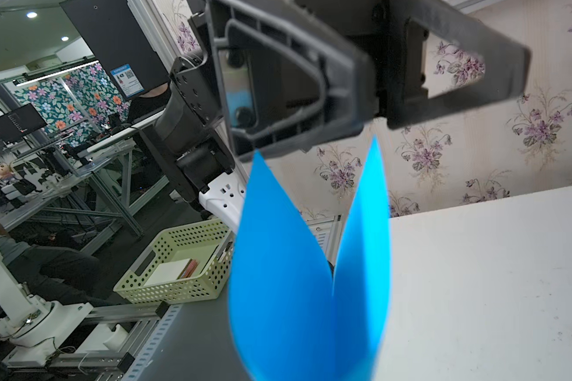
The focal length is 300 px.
Prompt: How far would the fingers have to move in a straight line to touch the paper at (307, 322)?
Response: My estimate: 2.5 cm.

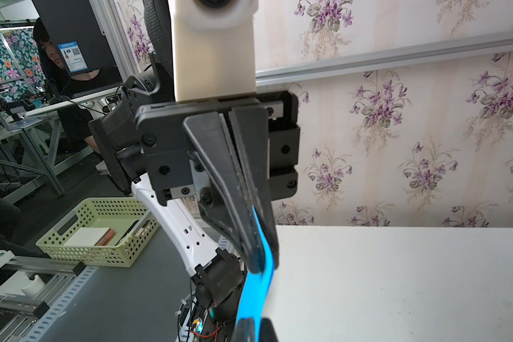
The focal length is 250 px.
Prompt: How far would the fingers have to move in a straight line to touch the blue strip at (258, 281)?
Response: My estimate: 1.7 cm.

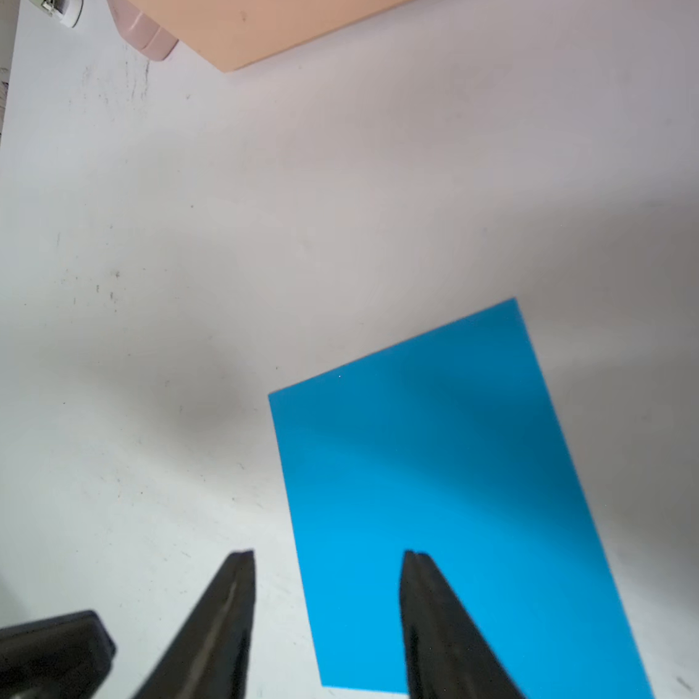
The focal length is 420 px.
Prompt: How far would the fingers have to move in a straight line to touch the blue square paper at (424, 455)?
Response: My estimate: 7.4 cm.

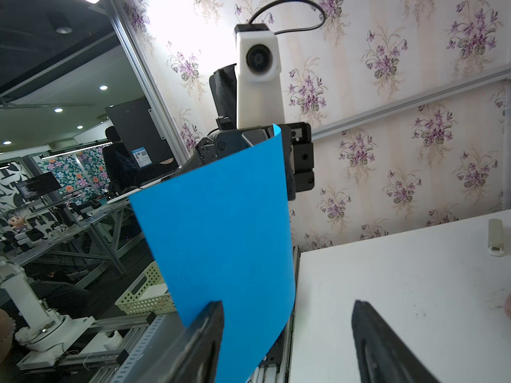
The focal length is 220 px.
Prompt: How far would the fingers have to move in a straight line to touch the paper at (212, 218)?
Response: My estimate: 5.0 cm.

